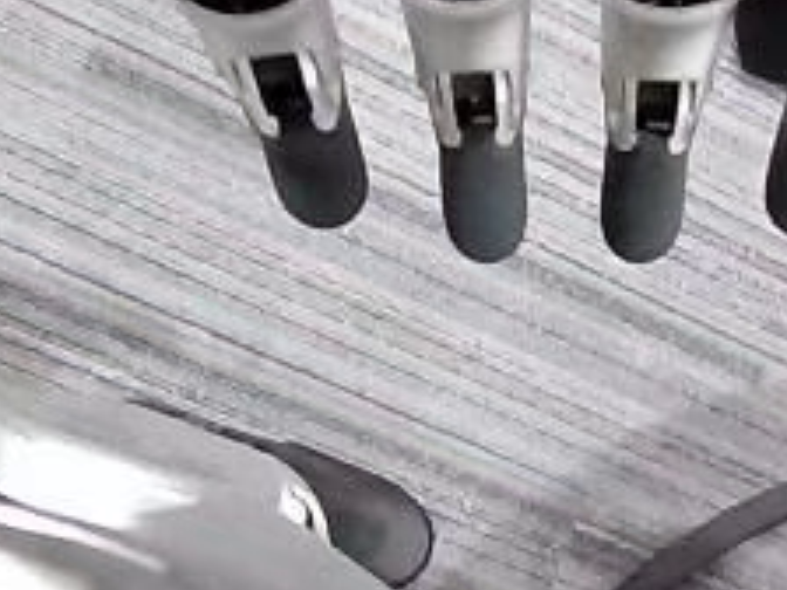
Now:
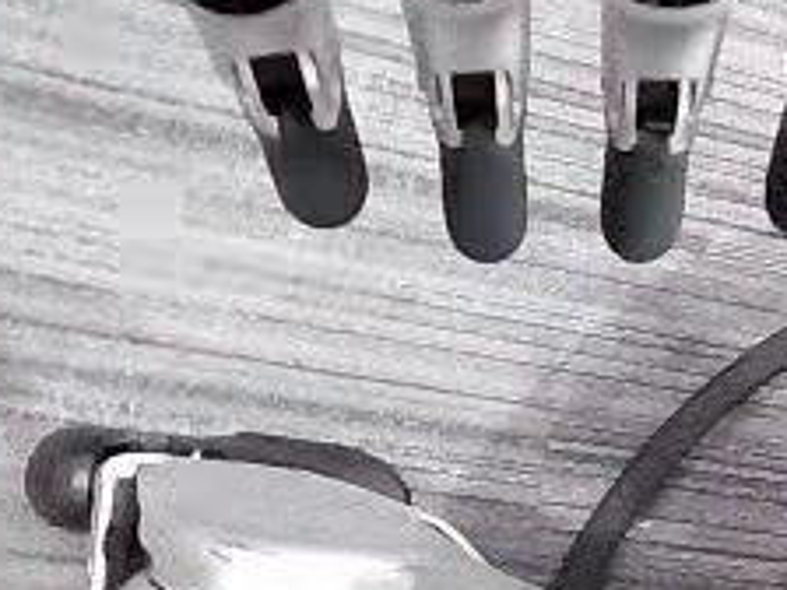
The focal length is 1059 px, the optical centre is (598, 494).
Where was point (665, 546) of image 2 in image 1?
out of view
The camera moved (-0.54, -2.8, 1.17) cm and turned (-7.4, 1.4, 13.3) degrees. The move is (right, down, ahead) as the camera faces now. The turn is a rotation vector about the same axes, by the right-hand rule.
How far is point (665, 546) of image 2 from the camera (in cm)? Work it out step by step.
In image 1: out of view, so can't triangulate
Estimated depth ≈ 61.8 cm
